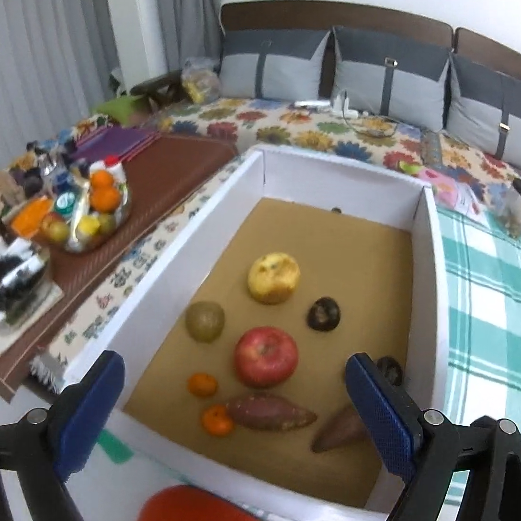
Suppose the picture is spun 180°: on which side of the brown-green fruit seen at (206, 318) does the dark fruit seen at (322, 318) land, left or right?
Left.
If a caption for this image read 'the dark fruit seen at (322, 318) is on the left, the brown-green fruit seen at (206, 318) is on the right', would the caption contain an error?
Yes.
